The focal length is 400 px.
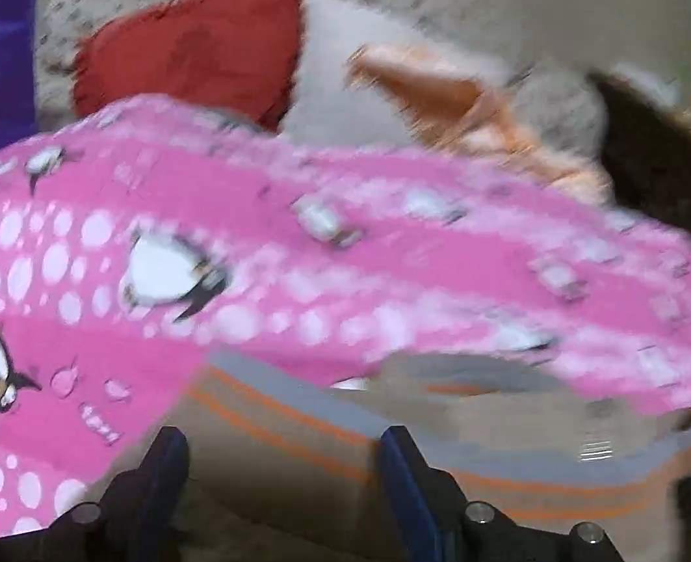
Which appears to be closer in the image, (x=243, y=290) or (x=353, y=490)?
(x=353, y=490)

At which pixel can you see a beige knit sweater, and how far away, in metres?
(303,555), 0.105 metres

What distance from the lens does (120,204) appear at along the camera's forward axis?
0.616 ft

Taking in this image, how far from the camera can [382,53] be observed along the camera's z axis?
53.7cm

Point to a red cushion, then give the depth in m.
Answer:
[199, 47], 0.539 m

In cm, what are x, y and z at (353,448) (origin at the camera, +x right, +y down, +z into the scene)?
(0.4, 5.3, 12.0)

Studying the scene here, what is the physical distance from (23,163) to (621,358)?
1.459 feet

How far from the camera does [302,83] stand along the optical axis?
605 mm

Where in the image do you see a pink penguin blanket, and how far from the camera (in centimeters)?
(43, 295), 15.3 centimeters

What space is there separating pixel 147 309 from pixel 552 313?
251 millimetres

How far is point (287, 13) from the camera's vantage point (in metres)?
0.59

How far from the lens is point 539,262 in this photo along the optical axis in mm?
293

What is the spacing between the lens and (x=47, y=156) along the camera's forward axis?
19.8 centimetres

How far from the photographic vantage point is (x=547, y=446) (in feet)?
0.51

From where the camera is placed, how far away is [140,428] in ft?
0.49

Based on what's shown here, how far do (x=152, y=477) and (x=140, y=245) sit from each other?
0.13 meters

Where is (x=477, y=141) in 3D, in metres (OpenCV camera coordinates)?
(0.210, -0.219, 0.577)

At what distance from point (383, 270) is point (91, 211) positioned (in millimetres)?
167

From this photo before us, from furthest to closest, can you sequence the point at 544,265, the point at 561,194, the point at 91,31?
the point at 91,31 > the point at 561,194 > the point at 544,265

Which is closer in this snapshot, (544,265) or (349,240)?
(349,240)
